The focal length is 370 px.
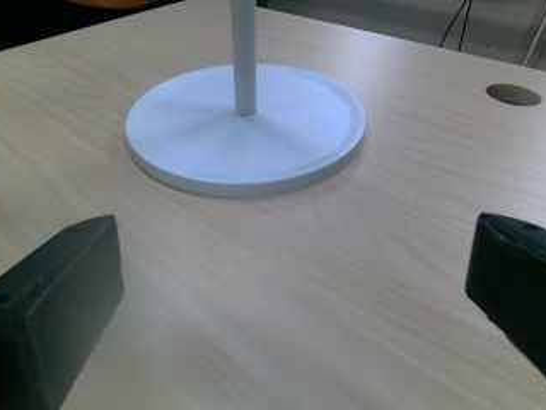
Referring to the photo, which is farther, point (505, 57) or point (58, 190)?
point (505, 57)

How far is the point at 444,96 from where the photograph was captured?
37.6 centimetres

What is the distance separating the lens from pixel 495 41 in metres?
1.266

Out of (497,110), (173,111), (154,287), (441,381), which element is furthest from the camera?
(497,110)

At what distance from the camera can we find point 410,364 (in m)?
0.173

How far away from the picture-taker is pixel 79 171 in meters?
0.282

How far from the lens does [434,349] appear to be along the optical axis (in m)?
0.179

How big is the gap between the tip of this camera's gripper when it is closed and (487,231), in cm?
5.1

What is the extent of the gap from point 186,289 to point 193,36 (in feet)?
1.384

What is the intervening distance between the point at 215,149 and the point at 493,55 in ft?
4.491

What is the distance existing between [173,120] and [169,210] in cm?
10.4

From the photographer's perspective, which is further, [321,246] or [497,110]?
[497,110]

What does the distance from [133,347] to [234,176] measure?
0.127 m

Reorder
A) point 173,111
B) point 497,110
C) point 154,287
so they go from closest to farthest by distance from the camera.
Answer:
point 154,287 < point 173,111 < point 497,110

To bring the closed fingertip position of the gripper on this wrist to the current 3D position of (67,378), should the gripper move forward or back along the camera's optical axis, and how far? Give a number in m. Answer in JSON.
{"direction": "back", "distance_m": 0.045}

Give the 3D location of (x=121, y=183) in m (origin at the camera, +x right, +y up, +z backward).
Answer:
(-0.112, 0.016, -0.271)

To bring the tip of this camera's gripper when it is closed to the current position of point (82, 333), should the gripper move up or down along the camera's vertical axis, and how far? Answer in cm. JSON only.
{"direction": "down", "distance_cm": 2.0}

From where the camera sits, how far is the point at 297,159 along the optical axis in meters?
0.274

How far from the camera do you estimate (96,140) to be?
0.315 m

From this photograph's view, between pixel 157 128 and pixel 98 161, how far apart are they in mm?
55

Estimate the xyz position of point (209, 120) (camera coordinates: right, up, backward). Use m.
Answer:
(-0.055, 0.073, -0.317)

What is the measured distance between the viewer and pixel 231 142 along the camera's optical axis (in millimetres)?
292

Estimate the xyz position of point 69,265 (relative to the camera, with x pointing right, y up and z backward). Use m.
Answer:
(-0.039, -0.011, -0.069)

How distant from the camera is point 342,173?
280mm

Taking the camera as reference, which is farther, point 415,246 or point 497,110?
point 497,110

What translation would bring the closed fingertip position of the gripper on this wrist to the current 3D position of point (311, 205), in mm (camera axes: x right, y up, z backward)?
(21, 6, -140)

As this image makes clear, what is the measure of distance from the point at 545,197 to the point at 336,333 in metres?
0.189
